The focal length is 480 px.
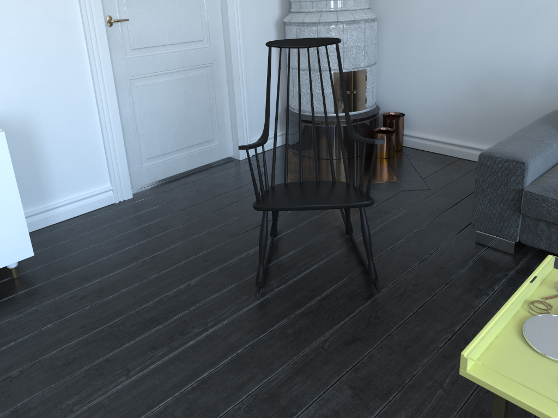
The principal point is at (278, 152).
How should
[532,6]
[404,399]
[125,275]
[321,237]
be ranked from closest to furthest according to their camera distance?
[404,399]
[125,275]
[321,237]
[532,6]

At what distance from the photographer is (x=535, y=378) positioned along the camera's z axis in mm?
9294

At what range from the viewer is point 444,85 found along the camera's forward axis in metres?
3.53

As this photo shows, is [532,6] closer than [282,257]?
No

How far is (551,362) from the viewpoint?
9.42 metres

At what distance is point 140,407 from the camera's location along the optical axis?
1.54 meters

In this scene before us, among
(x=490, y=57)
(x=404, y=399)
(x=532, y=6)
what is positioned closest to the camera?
(x=404, y=399)

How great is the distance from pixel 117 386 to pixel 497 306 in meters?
1.46

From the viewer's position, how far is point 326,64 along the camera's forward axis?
348cm

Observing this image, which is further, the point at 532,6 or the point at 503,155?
the point at 532,6

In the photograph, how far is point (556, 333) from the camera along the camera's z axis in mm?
9722

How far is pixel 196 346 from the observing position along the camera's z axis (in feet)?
5.88

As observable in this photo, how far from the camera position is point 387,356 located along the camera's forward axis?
170 centimetres

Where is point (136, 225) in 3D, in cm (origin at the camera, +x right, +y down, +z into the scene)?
(-83, 43, 278)

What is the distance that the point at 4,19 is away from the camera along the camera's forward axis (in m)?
2.48

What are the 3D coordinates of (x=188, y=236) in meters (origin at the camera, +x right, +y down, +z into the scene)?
(-0.49, 0.46, 2.62)

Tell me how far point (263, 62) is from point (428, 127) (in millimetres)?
1380

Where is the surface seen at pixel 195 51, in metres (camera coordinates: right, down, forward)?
(-0.59, -0.71, 3.39)

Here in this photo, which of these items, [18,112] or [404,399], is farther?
[18,112]

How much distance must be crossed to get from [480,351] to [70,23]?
1007 centimetres

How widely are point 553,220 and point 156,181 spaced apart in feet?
8.11

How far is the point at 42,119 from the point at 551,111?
308cm

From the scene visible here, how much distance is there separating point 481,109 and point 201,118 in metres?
2.00
